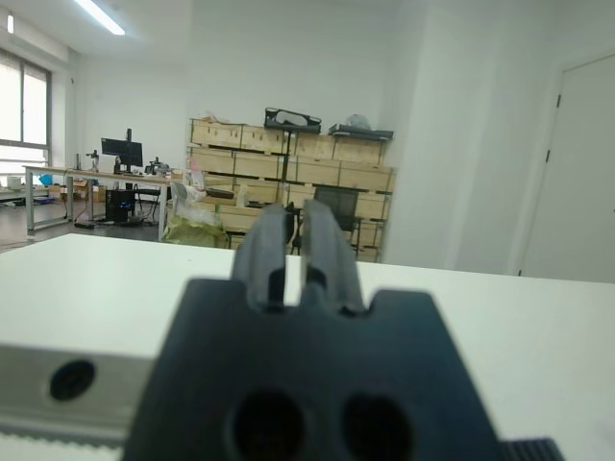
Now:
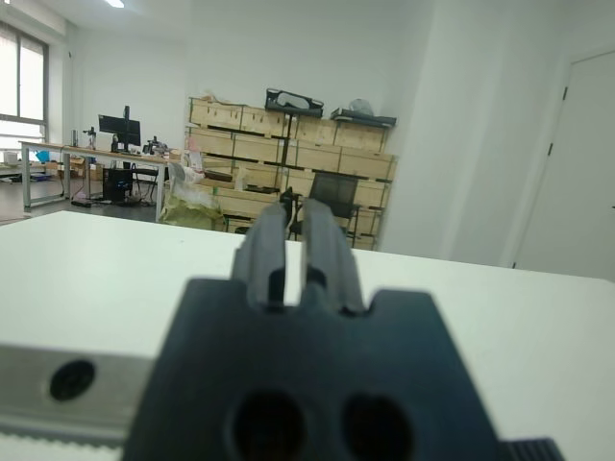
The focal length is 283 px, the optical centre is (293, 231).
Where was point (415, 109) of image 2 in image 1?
[411, 122]
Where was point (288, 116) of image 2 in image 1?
[287, 133]
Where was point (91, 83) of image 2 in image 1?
[94, 107]
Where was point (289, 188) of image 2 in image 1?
[291, 203]
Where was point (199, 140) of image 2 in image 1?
[200, 159]
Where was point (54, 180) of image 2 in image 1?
[57, 202]
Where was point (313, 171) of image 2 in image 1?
[314, 185]
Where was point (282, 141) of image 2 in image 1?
[281, 158]
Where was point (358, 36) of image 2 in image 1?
[352, 55]
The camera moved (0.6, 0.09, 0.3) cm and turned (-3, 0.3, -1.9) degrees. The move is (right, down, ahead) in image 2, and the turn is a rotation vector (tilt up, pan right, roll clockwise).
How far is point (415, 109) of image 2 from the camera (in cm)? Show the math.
Match in image 1: (411, 122)
Lens distortion: small
Without the rotation = (411, 122) rotated by (3, -0.3, 1.9) degrees = (416, 109)
Parallax in x = 416 - 415 = 1 px, too small to triangulate
Depth by eye ≈ 223.3 cm
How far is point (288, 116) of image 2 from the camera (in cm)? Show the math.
Match in image 1: (287, 133)
Lens distortion: small
Without the rotation = (287, 133) rotated by (3, -0.3, 1.9) degrees = (289, 116)
Parallax in x = 289 - 288 = 1 px, too small to triangulate
Depth by eye ≈ 263.1 cm
